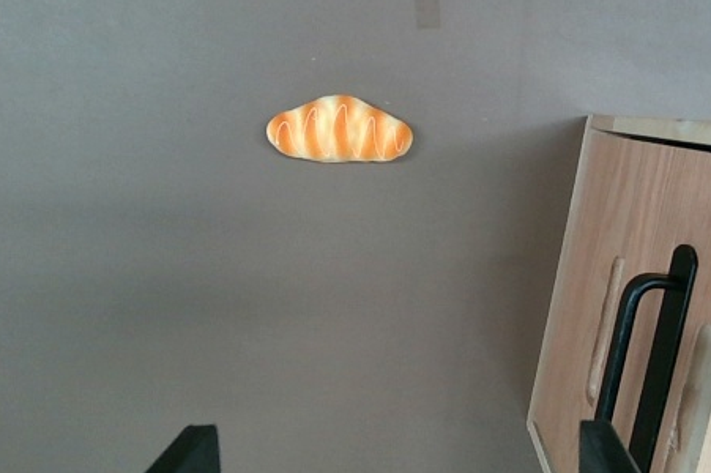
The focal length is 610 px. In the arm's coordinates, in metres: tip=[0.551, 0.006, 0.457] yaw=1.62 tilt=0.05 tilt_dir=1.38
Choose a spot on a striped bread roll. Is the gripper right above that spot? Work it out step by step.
Striped bread roll: pixel (341, 128)
Where the gripper would land: (404, 179)
Gap right in the picture ≈ -0.057 m
Gap up in the picture ≈ 0.054 m
Picture right, in the arm's axes = (cos(yaw), sin(yaw)) = (cos(1.62), sin(1.62)) = (-0.049, 0.999)
Picture up, in the arm's axes = (-sin(yaw), cos(yaw)) = (-0.999, -0.049)
Move = gap right × picture right + gap up × picture up = -0.057 × (-0.049, 0.999) + 0.054 × (-0.999, -0.049) = (-0.051, -0.060) m
Target = tip + move = (0.551, 0.006) + (-0.051, -0.060) = (0.500, -0.054) m
Distance to move = √((-0.051)² + (-0.060)²) = 0.079 m
Lined up (within 0.02 m)? 0.079 ≥ 0.02, so no
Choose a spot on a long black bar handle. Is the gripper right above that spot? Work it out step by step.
Long black bar handle: pixel (655, 349)
Where the gripper would land: (404, 179)
Gap right in the picture ≈ 0.158 m
Gap up in the picture ≈ -0.078 m
Picture right, in the arm's axes = (cos(yaw), sin(yaw)) = (cos(1.62), sin(1.62)) = (-0.049, 0.999)
Picture up, in the arm's axes = (-sin(yaw), cos(yaw)) = (-0.999, -0.049)
Move = gap right × picture right + gap up × picture up = 0.158 × (-0.049, 0.999) + (-0.078) × (-0.999, -0.049) = (0.070, 0.162) m
Target = tip + move = (0.551, 0.006) + (0.070, 0.162) = (0.621, 0.168) m
Distance to move = √(0.070² + 0.162²) = 0.176 m
Lined up (within 0.02 m)? 0.176 ≥ 0.02, so no
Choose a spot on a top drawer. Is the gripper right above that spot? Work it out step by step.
Top drawer: pixel (626, 246)
Where the gripper would land: (404, 179)
Gap right in the picture ≈ 0.170 m
Gap up in the picture ≈ -0.033 m
Picture right, in the arm's axes = (cos(yaw), sin(yaw)) = (cos(1.62), sin(1.62)) = (-0.049, 0.999)
Picture up, in the arm's axes = (-sin(yaw), cos(yaw)) = (-0.999, -0.049)
Move = gap right × picture right + gap up × picture up = 0.170 × (-0.049, 0.999) + (-0.033) × (-0.999, -0.049) = (0.025, 0.171) m
Target = tip + move = (0.551, 0.006) + (0.025, 0.171) = (0.576, 0.177) m
Distance to move = √(0.025² + 0.171²) = 0.173 m
Lined up (within 0.02 m)? 0.173 ≥ 0.02, so no
